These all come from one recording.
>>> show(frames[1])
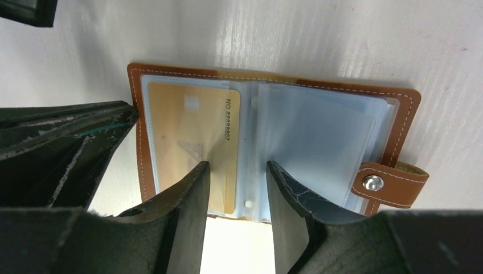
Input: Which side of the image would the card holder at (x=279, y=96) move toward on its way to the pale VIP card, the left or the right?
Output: left
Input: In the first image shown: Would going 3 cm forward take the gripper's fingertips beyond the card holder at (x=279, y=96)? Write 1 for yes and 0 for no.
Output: 1
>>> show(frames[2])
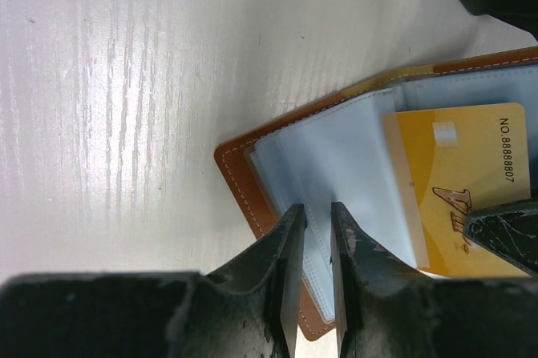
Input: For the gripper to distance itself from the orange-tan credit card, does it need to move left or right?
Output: left
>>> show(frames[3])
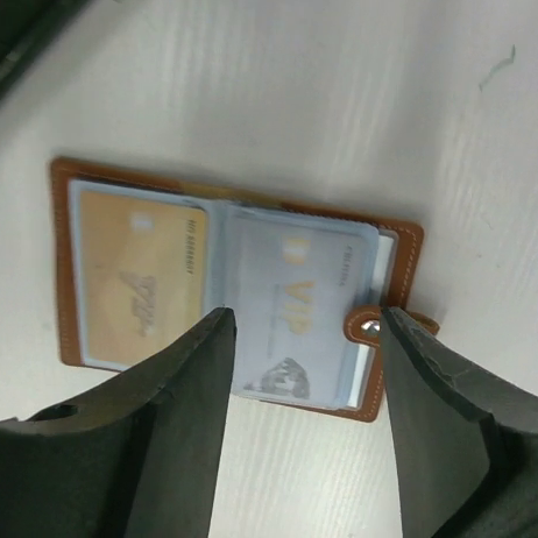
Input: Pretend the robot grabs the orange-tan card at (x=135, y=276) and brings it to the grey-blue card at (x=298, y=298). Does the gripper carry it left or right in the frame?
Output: right
